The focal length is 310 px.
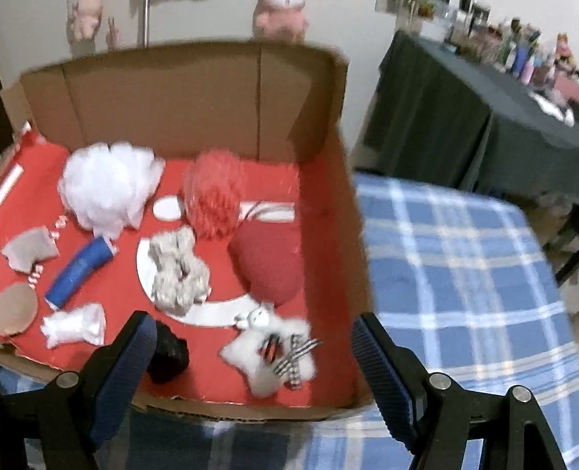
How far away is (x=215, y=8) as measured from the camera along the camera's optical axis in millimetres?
893

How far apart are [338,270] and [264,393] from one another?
10.1 centimetres

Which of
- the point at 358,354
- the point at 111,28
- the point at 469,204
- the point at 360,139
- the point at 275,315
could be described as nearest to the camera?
the point at 358,354

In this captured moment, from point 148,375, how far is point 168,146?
9.58 inches

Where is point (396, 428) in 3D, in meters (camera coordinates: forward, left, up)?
(0.071, -0.031, -0.053)

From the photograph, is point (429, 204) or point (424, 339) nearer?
point (424, 339)

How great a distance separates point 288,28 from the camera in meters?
0.899

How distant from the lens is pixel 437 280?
26.3 centimetres

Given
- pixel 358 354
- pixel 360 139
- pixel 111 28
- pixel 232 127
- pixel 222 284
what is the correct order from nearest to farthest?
pixel 358 354 < pixel 222 284 < pixel 232 127 < pixel 111 28 < pixel 360 139

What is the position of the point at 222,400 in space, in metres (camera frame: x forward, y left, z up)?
(0.179, 0.040, -0.107)

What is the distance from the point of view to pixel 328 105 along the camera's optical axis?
289mm

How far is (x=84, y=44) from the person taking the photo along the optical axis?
92.1 centimetres

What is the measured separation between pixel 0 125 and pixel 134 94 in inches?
61.16

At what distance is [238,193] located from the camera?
259 millimetres

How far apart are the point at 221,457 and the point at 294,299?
0.128m

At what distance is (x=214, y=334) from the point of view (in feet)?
0.694

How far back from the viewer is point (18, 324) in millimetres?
175

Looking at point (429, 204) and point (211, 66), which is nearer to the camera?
point (211, 66)

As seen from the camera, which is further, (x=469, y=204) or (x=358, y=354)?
(x=469, y=204)

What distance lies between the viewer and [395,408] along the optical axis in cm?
7.4

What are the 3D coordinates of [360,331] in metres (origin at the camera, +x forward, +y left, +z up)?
(0.103, -0.025, -0.033)

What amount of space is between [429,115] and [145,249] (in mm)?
817

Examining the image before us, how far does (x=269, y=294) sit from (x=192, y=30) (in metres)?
1.141
